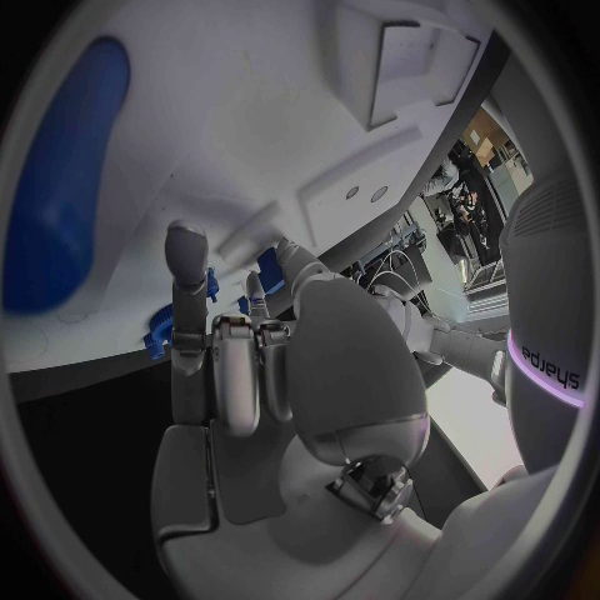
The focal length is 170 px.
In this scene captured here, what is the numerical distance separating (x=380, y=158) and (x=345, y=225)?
0.334ft

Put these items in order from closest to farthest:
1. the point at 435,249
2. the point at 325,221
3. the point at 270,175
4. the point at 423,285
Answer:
the point at 270,175 → the point at 325,221 → the point at 423,285 → the point at 435,249

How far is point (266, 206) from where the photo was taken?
0.10 metres

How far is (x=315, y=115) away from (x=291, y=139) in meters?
0.01

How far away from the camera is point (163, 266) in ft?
0.28

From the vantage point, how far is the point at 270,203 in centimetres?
10.0

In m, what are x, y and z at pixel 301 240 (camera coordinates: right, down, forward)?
(0.007, -0.050, 0.173)

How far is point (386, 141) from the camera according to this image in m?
0.09

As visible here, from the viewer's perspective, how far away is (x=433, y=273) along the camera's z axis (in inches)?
91.03

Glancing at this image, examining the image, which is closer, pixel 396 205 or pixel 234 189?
pixel 234 189

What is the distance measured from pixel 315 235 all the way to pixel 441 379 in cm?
281.7

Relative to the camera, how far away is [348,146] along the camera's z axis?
0.09m

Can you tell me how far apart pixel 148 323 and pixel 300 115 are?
178 millimetres

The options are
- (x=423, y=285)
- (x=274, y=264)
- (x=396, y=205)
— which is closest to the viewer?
(x=274, y=264)

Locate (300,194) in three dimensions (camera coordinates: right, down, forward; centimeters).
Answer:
(0.4, -5.8, 10.8)

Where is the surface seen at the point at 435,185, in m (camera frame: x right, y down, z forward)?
(1.774, -1.157, 1.501)

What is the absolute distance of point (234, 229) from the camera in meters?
0.10

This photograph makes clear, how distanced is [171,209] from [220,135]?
3.3cm

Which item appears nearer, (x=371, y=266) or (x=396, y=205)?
(x=396, y=205)

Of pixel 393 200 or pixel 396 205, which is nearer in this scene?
pixel 393 200

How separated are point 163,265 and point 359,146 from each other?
14.1cm

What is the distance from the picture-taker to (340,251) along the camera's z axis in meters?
0.35

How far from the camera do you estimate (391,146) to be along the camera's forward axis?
9.4 cm
